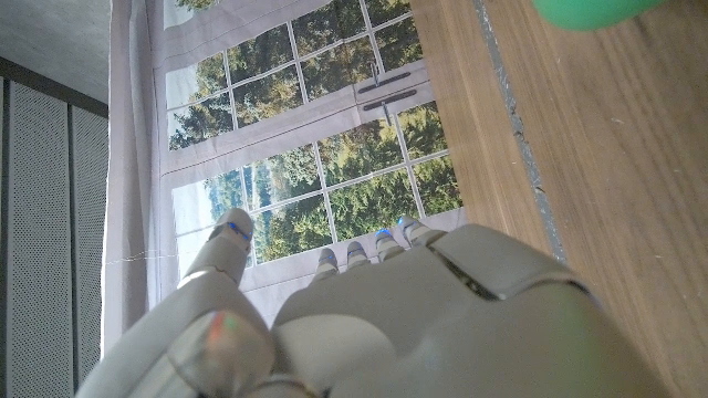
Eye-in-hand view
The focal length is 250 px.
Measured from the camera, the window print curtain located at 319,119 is 24 inches away.
